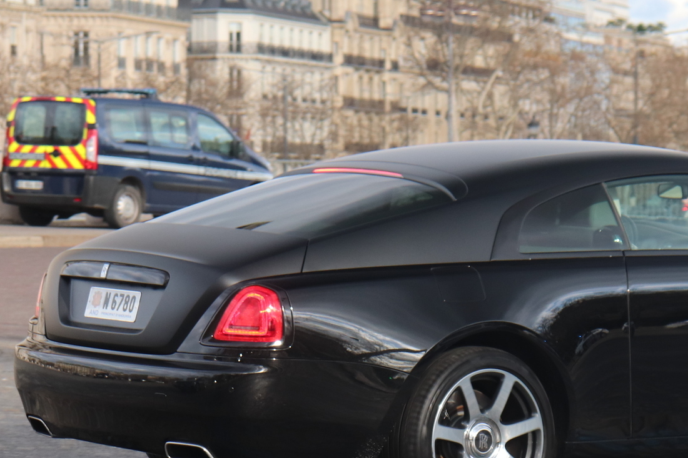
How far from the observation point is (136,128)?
30029 millimetres

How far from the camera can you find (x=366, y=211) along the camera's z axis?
6989 millimetres

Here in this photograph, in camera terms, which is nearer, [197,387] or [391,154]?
[197,387]

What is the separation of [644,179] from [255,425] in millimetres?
1830

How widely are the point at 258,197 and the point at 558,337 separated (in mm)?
1321

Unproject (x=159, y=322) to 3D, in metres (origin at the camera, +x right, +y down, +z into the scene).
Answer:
(-0.61, 0.31, 6.78)

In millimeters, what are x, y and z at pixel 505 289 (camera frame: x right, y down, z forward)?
(546, 206, 6862)

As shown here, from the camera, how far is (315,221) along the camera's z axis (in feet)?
22.8

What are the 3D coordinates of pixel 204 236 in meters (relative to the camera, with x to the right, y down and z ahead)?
(-0.48, 0.03, 7.03)

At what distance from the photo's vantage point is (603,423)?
7023 mm

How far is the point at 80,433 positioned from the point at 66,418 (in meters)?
0.08

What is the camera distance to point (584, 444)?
7.01 meters

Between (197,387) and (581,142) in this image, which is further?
(581,142)

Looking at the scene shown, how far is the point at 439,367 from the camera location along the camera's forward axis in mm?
6693

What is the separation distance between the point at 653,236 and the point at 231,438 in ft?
5.89

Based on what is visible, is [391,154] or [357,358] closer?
[357,358]

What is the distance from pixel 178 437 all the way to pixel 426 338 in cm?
87

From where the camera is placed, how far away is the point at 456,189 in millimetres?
7105

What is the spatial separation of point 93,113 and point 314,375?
23389mm

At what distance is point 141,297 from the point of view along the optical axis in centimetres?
689

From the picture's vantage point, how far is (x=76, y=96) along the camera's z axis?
30.5 metres
